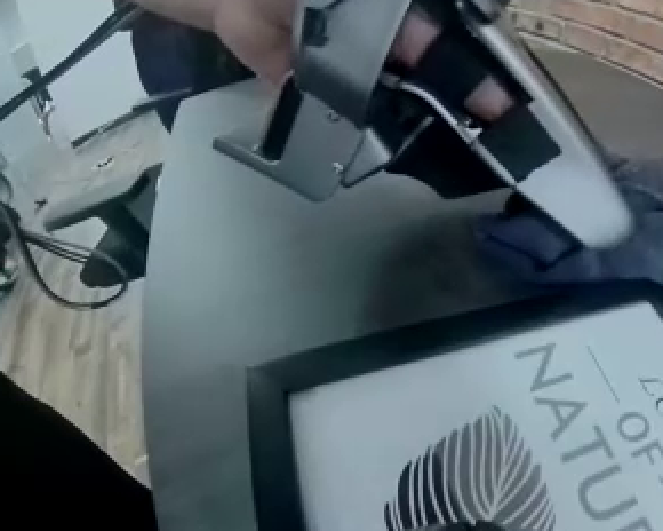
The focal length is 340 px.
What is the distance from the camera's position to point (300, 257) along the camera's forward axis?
0.686ft

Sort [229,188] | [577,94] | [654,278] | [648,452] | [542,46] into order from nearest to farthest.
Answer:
[648,452] → [654,278] → [229,188] → [577,94] → [542,46]

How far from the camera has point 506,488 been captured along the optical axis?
0.294ft

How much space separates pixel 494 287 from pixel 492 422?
7.6 cm

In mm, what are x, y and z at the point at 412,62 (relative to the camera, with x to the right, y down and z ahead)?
(21, -65, 107)

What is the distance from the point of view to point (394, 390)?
0.129m

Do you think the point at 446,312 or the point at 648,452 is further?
the point at 446,312

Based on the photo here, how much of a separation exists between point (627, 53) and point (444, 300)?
77.6 cm

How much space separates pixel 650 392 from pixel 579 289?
6.4 centimetres

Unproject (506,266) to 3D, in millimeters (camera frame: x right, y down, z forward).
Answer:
(90, -3, 169)

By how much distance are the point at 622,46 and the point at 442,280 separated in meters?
0.774

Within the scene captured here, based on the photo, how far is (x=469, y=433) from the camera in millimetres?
108

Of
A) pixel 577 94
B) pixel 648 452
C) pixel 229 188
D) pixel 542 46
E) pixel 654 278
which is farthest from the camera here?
pixel 542 46

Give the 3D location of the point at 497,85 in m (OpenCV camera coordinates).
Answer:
(0.046, -0.059, 0.098)

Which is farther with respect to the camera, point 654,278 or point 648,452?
point 654,278

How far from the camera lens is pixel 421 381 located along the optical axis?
0.424 feet

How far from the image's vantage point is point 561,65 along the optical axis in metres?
0.524

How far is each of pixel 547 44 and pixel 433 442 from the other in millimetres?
996

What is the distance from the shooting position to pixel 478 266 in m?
0.175

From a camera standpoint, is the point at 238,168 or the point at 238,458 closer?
the point at 238,458

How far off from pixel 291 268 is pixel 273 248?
25mm

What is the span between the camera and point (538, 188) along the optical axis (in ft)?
0.355

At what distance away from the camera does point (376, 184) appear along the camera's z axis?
255 mm
